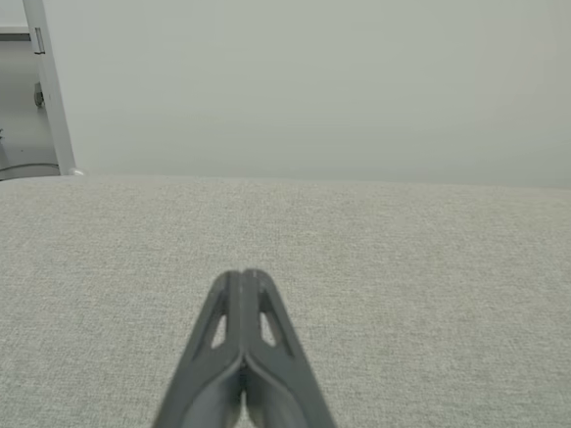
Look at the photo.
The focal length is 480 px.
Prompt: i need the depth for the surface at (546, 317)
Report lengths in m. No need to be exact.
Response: 0.31 metres

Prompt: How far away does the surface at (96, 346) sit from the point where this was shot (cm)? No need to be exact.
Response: 27 centimetres

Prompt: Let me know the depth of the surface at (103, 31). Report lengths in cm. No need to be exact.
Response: 64 centimetres

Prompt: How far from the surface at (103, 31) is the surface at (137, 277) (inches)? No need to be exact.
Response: 18 inches

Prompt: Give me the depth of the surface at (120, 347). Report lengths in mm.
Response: 265 millimetres

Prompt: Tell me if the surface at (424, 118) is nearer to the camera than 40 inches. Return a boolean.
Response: true

